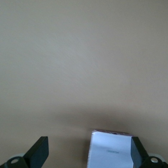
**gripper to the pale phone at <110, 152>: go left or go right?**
right

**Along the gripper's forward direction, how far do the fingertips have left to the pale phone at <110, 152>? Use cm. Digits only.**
3.0

